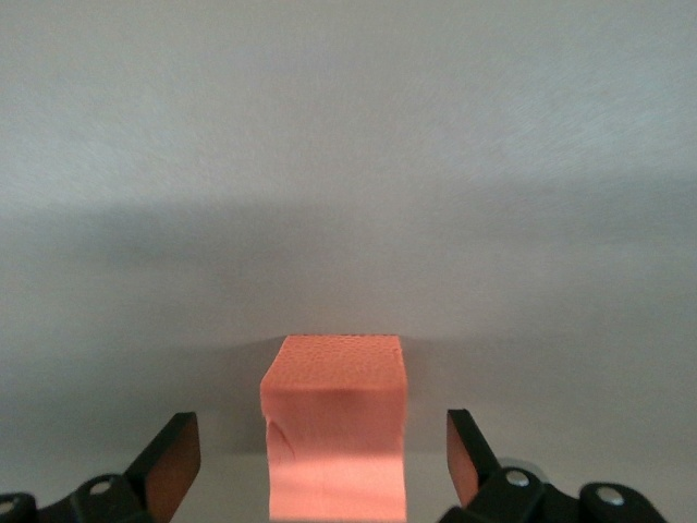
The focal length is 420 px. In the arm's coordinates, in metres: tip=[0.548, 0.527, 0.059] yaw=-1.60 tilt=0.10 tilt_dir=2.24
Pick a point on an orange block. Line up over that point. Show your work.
Orange block: pixel (335, 437)
Where the gripper would land: (323, 416)
Offset right in the image ≈ 0.004 m
Offset up in the image ≈ -0.009 m
Image right, in the arm's axes = (cos(yaw), sin(yaw)) = (cos(-1.60), sin(-1.60)) = (-0.029, -1.000)
Image up, in the arm's axes = (-sin(yaw), cos(yaw)) = (1.000, -0.029)
Move = offset right × image right + offset up × image up = 0.004 × (-0.029, -1.000) + (-0.009) × (1.000, -0.029) = (-0.009, -0.004) m
New position = tip + move = (0.548, 0.527) + (-0.009, -0.004) = (0.539, 0.523) m
Length of the move = √((-0.009)² + (-0.004)²) = 0.010 m
Lined up already (within 0.02 m)? 0.010 < 0.02, so yes
